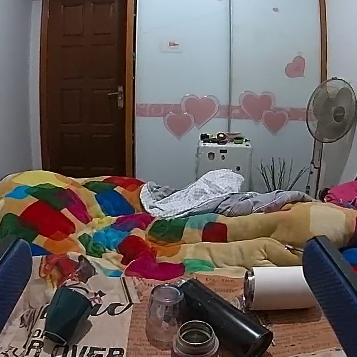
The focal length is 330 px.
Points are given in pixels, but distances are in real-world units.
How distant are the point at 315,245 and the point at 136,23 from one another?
2.424 meters

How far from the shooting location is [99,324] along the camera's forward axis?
54.1cm

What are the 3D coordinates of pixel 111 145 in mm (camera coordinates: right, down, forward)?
(-643, -313, 3040)

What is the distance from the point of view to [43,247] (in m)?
0.843

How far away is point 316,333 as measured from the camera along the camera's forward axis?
0.499 metres

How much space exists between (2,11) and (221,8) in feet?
5.662

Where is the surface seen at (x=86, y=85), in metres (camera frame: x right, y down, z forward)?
(-0.861, -0.871, 2.884)

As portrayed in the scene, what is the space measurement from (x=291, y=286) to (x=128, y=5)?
2.227 m

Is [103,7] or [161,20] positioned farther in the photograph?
[103,7]

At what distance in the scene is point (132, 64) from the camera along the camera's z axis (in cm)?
224.2

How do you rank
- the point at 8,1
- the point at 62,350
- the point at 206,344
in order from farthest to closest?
the point at 8,1
the point at 62,350
the point at 206,344

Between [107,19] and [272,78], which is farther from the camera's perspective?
[107,19]

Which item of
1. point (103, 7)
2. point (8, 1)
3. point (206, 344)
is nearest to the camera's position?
point (206, 344)

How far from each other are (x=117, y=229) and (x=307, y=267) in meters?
1.035

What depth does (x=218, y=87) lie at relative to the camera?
7.710ft

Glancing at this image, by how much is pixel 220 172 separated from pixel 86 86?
197.7cm

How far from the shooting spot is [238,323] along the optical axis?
472 mm

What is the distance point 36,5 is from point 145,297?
300.1 centimetres

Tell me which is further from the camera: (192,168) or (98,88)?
(98,88)

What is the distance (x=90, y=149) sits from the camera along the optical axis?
3042 millimetres

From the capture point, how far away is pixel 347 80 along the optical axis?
204.2 centimetres

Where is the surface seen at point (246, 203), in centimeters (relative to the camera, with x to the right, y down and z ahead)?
(23.5, 8.8, 110.7)

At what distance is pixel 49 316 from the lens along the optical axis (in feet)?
1.568
